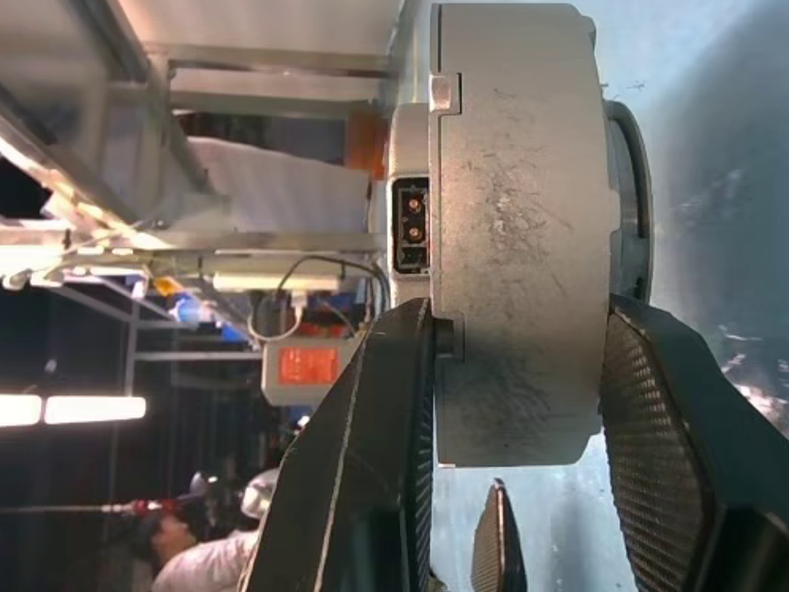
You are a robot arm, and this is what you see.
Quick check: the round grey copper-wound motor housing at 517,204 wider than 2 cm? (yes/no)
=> yes
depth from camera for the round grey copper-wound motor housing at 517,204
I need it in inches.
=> Looks like 3.6 in.
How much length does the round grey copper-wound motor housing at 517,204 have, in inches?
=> It's about 3.1 in long.
